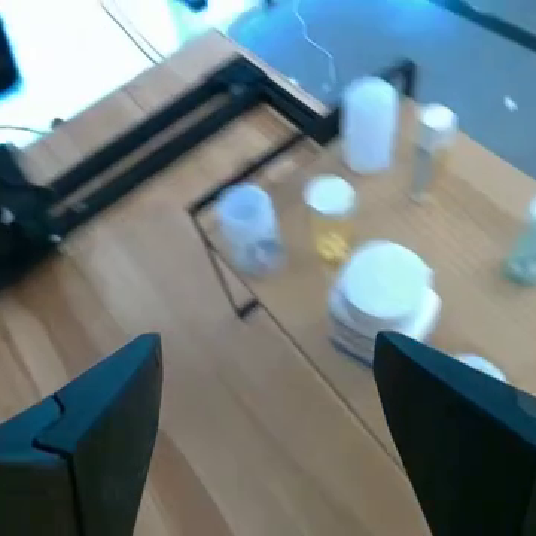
At its longest, the tall white bottle at x=371, y=97 measures roughly 6.6cm.
To fit around the tall white bottle at x=371, y=97, the fingers should spread 3.6cm.
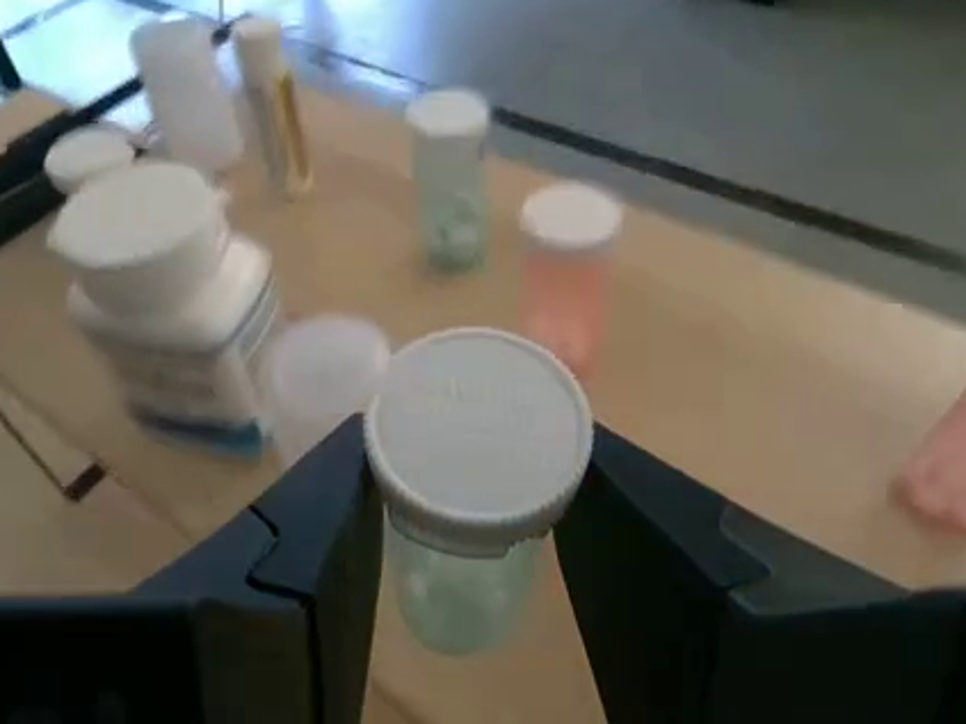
To fit around the white cap at x=478, y=419, the fingers should spread 2.5cm.
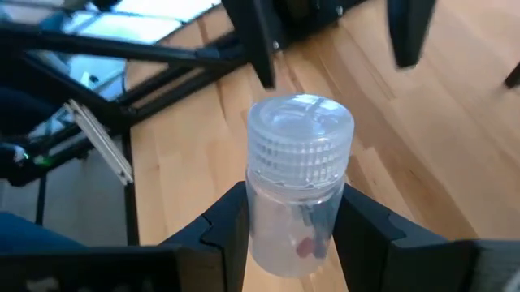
To fit around the white ribbed cap at x=301, y=124, the fingers should spread 3.1cm.
